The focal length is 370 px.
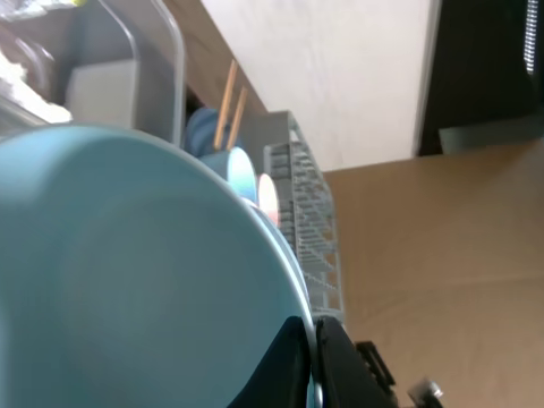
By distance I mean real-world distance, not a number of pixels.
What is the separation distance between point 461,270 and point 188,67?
3.042ft

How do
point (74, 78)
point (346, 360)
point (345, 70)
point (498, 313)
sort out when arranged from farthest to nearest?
point (498, 313) → point (345, 70) → point (74, 78) → point (346, 360)

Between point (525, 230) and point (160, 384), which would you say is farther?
point (525, 230)

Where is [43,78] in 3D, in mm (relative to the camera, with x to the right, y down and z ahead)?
(-159, -88, 273)

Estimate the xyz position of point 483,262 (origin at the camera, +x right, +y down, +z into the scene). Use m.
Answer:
(0.614, 0.170, 1.010)

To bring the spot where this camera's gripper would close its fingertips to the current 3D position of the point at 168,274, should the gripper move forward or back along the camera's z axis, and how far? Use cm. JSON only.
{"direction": "forward", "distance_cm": 4.4}

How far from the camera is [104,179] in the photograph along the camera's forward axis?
126 mm

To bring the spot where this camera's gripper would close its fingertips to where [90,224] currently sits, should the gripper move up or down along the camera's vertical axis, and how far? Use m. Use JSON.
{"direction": "up", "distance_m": 0.026}

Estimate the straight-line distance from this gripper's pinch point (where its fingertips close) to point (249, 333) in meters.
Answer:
0.04

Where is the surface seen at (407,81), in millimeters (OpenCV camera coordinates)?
(294, -267, 771)

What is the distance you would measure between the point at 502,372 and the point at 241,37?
41.39 inches

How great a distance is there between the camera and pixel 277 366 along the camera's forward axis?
0.07 meters

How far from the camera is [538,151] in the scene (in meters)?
1.03

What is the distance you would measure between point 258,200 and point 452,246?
839mm

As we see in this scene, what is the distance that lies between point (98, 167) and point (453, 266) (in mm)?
1103

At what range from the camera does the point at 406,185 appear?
3.695 feet

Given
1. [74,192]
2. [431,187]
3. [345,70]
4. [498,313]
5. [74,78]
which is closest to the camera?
[74,192]

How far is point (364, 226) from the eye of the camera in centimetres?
114.0

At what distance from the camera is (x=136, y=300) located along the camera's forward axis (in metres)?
0.14

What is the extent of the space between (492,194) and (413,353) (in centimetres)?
52.4

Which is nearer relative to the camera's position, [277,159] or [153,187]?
[153,187]

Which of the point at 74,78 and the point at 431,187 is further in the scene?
the point at 431,187

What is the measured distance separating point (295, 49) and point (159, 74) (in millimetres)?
461

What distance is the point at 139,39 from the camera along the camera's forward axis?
0.27 m

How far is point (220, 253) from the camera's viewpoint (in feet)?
0.42

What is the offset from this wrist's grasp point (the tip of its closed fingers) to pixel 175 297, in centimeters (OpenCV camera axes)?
(-4.4, 0.1, 4.5)

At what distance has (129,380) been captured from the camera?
0.468 ft
